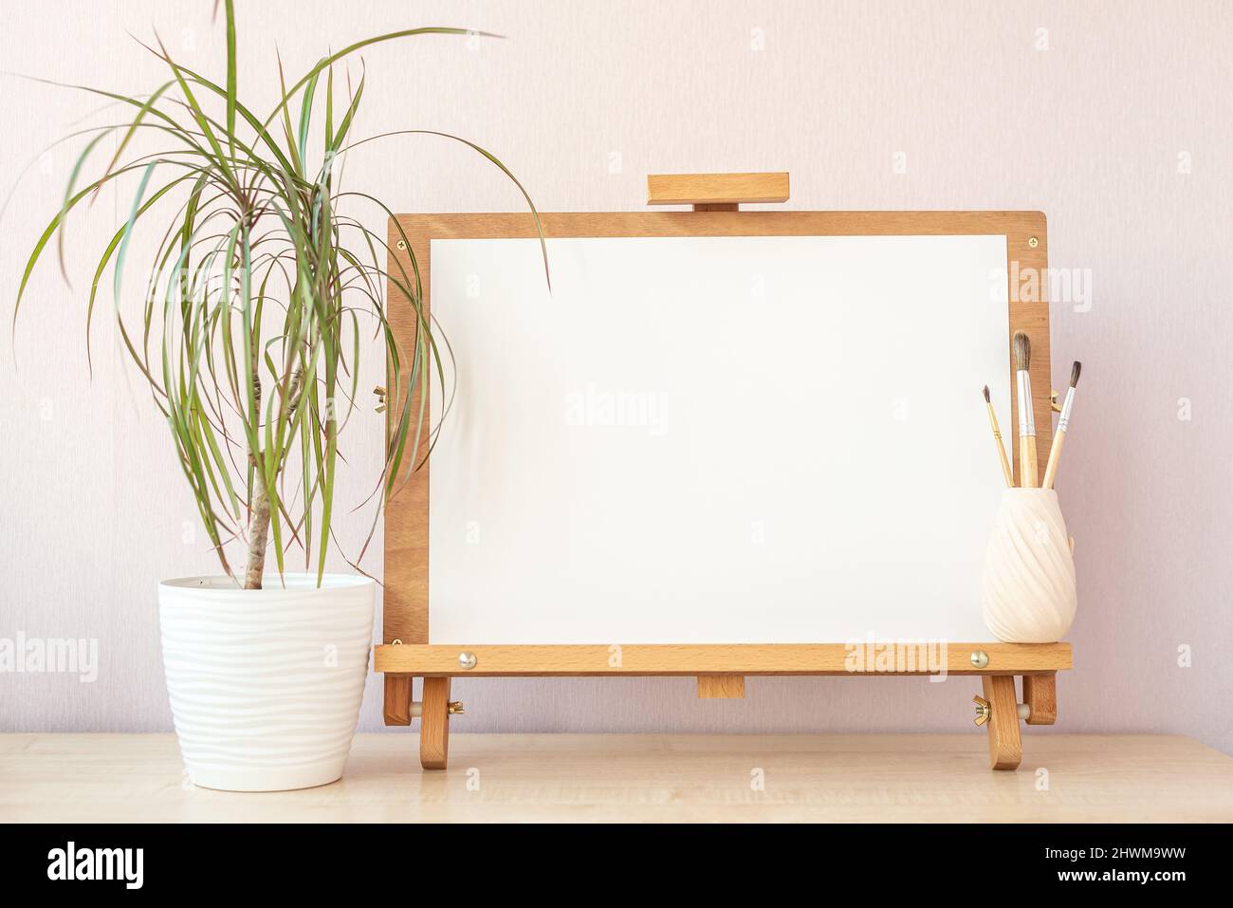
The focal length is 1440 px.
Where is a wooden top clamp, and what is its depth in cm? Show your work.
Position in the image: (715, 190)
Edge pixels: (646, 190), (787, 189)
Size in pixels = sqrt((787 - 646)^2 + (190 - 189)^2) = 141 px
Real size ≈ 10.3 cm
Depth = focal length * real size / size in pixels = 1440 * 10.3 / 141 = 105.2 cm
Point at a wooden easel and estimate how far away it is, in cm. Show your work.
Position in the image: (704, 657)
Edge pixels: (374, 661), (1044, 321)
Size in pixels = sqrt((1044 - 374)^2 + (661 - 321)^2) = 751 px
Real size ≈ 54.6 cm
Depth = focal length * real size / size in pixels = 1440 * 54.6 / 751 = 104.7 cm
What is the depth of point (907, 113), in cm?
121.1
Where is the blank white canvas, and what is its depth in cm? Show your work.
Position in the image: (715, 438)
Edge pixels: (434, 463), (1006, 414)
Size in pixels = sqrt((1006 - 434)^2 + (463 - 414)^2) = 574 px
Real size ≈ 42.2 cm
Depth = focal length * real size / size in pixels = 1440 * 42.2 / 574 = 105.9 cm
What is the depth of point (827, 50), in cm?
121.2
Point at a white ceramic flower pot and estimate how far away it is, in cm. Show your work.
Position in the image: (266, 677)
Edge pixels: (233, 788), (295, 574)
Size in pixels = sqrt((295 - 233)^2 + (788 - 574)^2) = 223 px
Real size ≈ 15.3 cm
Depth = focal length * real size / size in pixels = 1440 * 15.3 / 223 = 98.8 cm
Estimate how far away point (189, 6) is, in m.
1.216
